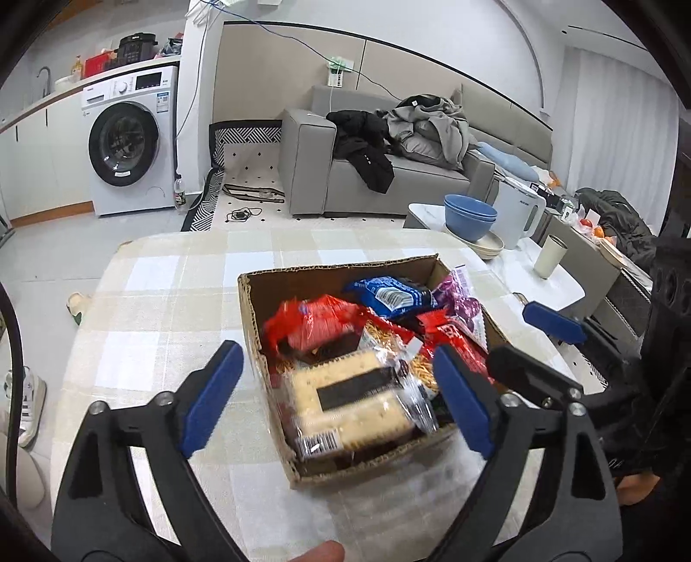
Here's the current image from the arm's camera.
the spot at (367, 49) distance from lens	6 feet
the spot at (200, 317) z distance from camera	1 foot
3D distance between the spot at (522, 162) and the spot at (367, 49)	6 feet
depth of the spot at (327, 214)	5 feet
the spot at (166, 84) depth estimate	4 feet
